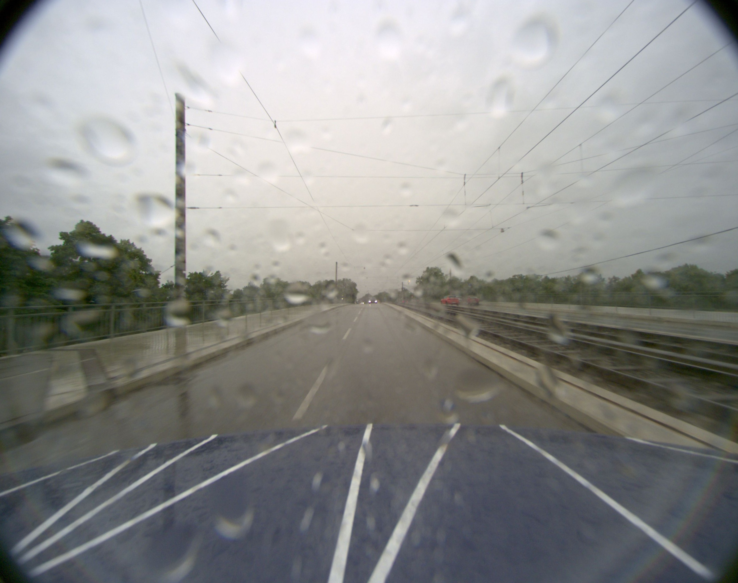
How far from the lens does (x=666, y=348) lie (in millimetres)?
6972

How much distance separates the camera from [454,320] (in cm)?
1465

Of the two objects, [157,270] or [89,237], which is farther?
[157,270]

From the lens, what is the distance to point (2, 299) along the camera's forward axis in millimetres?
19614

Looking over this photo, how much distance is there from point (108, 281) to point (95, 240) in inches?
254

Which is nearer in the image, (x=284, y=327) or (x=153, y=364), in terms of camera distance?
(x=153, y=364)

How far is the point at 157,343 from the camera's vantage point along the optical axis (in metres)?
8.73

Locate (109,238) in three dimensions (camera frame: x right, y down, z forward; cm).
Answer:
(-3220, -688, 3194)

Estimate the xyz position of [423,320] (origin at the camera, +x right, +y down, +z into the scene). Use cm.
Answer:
(284, 141, 1377)

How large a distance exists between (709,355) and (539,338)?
11.4ft

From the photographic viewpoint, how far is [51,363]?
6345 mm

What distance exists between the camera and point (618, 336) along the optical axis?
28.6 feet

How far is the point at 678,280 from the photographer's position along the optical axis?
212 feet

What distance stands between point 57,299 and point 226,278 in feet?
77.2

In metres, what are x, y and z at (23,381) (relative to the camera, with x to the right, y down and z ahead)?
(-6.60, 1.66, 4.93)

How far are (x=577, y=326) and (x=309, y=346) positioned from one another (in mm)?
10628

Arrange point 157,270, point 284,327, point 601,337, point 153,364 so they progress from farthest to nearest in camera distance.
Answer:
point 157,270 → point 284,327 → point 601,337 → point 153,364

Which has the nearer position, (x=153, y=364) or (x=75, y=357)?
(x=153, y=364)

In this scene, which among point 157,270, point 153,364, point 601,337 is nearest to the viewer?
point 153,364

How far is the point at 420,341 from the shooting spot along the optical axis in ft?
29.0

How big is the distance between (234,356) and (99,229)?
40280 millimetres

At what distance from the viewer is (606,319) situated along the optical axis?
18.0 m

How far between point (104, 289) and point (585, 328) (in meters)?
43.7
